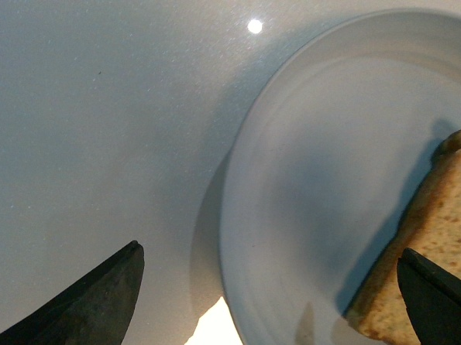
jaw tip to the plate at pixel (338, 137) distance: 0.079 metres
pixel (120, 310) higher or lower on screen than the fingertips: lower
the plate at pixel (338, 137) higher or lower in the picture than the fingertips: higher
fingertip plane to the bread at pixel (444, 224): 0.035 metres
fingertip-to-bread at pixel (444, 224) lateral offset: 0.083 metres to the right
